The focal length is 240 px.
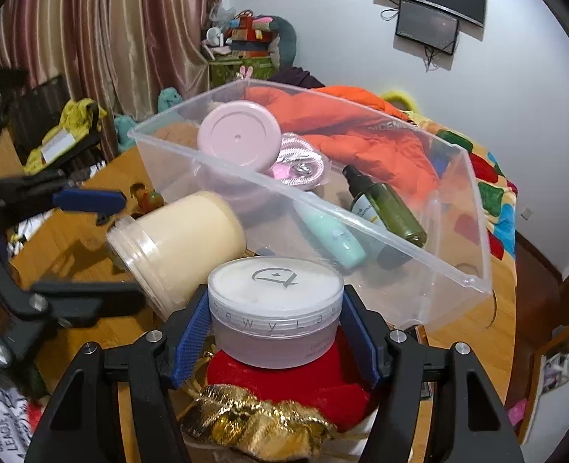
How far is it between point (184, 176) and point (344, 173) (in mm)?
134

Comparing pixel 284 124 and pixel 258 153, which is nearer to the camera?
pixel 258 153

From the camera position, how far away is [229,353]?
0.09m

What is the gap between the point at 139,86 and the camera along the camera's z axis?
1.27 m

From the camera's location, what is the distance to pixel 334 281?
10.6cm

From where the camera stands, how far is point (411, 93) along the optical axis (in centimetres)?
123.6

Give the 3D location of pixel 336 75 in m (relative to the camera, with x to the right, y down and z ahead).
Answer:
(0.400, -1.155, 1.450)

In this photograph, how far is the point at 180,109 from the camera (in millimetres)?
180

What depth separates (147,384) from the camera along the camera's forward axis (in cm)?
4.8

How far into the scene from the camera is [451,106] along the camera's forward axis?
1107 mm

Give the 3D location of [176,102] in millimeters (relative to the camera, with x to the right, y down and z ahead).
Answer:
(-833, -1014, 1514)

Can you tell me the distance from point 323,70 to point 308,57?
0.530ft

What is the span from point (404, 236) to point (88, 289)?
0.553 feet

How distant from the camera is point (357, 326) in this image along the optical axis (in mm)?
84

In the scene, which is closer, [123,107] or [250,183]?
[250,183]

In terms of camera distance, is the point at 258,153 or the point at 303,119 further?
the point at 303,119

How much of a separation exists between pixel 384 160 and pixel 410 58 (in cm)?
154.6

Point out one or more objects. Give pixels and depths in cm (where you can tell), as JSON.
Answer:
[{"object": "pink round jar", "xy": [240, 134], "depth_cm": 15.2}, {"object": "clear plastic bin", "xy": [469, 222]}, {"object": "green spray bottle", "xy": [389, 210], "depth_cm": 14.8}, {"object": "white-lidded jar", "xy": [276, 310], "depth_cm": 8.3}, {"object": "teal tube", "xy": [331, 237], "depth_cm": 11.1}, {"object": "cream jar", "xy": [179, 245], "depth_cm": 10.6}]
